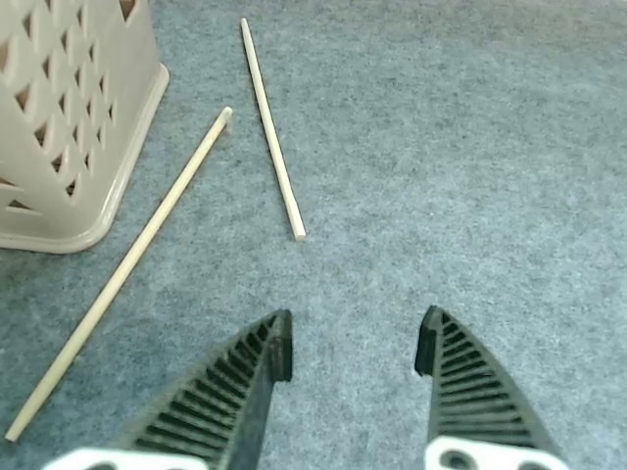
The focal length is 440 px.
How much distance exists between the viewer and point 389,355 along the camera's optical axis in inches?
7.62

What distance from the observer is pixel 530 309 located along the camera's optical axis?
0.212 meters

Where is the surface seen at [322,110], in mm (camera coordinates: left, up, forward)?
(1, 79, 277)

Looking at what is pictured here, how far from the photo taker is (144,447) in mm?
77

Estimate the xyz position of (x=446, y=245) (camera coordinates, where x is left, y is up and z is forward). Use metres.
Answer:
(-0.063, -0.005, 0.229)

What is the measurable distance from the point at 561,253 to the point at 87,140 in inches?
9.26

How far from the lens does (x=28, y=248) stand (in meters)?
0.201

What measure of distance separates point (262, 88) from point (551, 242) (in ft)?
0.628

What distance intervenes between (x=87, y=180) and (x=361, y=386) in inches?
5.84

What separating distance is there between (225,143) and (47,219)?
0.100 m

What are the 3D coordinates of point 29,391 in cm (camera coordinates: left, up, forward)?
(11.4, -6.0, 17.1)

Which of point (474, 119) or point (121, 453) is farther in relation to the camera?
point (474, 119)

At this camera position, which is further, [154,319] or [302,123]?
[302,123]

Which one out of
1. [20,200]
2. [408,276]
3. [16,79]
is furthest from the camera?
[408,276]

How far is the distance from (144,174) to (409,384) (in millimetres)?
169

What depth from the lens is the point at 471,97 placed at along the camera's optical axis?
0.981ft

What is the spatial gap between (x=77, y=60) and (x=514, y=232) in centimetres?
21.9

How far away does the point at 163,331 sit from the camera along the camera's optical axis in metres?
0.189

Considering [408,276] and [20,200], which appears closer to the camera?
[20,200]

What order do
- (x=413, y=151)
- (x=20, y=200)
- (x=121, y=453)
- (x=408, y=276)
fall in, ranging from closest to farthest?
(x=121, y=453) → (x=20, y=200) → (x=408, y=276) → (x=413, y=151)

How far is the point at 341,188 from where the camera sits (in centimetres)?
24.3

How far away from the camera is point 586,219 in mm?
247

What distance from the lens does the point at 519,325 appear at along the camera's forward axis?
0.681 feet
